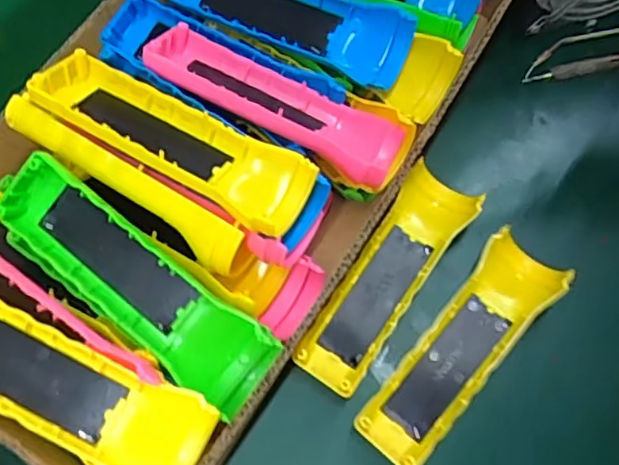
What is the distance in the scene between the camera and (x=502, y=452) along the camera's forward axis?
343 mm

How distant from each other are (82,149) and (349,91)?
0.526 ft

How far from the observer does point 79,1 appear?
0.538 meters

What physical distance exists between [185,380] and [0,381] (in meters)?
0.088

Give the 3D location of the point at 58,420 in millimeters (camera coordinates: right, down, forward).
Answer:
(-120, 90, 282)

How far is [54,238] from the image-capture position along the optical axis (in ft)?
1.033

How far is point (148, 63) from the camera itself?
0.337 m

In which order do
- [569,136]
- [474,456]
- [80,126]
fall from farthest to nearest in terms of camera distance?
1. [569,136]
2. [474,456]
3. [80,126]

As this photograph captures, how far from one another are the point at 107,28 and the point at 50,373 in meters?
0.213

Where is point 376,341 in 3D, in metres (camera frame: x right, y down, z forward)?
(0.041, 0.066, 0.355)

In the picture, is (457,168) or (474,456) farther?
(457,168)

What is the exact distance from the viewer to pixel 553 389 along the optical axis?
354mm

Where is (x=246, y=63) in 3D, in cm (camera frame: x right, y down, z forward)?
(-3.9, -10.4, 36.2)

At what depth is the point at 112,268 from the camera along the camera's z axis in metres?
0.316

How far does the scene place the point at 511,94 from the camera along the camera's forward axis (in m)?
0.433

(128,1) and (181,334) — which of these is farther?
(128,1)

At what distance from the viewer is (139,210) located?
317 millimetres

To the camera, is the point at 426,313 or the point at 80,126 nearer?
the point at 80,126

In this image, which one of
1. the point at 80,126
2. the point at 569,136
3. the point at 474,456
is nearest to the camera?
the point at 80,126

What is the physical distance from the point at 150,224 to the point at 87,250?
0.036 m

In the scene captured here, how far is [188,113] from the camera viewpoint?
0.326 metres

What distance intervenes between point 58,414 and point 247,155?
6.30 inches

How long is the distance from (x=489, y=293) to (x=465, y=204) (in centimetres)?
6.2
